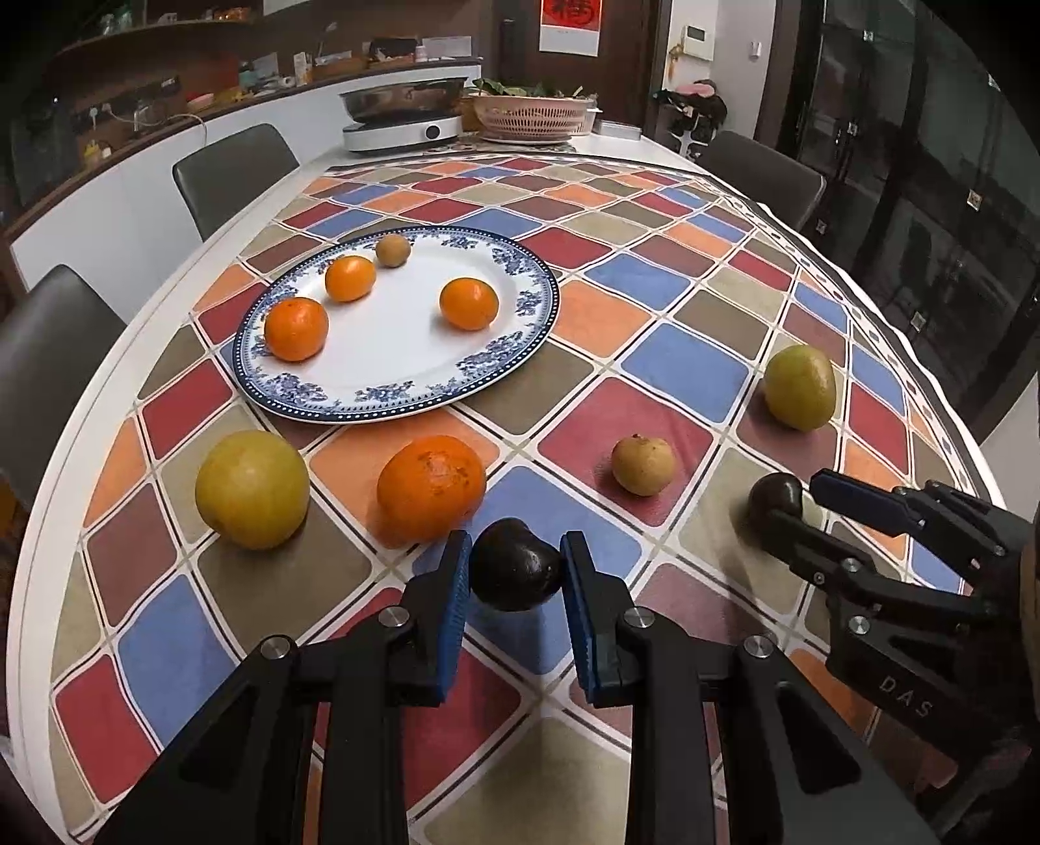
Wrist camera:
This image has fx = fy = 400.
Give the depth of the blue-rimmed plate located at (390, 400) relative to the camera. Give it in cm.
18.3
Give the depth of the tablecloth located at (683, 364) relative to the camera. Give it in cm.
22.3
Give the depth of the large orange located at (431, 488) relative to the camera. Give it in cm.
13.0
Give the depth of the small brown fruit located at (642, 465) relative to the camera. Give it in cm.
15.5
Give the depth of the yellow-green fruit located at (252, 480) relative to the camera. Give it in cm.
12.1
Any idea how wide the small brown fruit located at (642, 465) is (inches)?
1.2
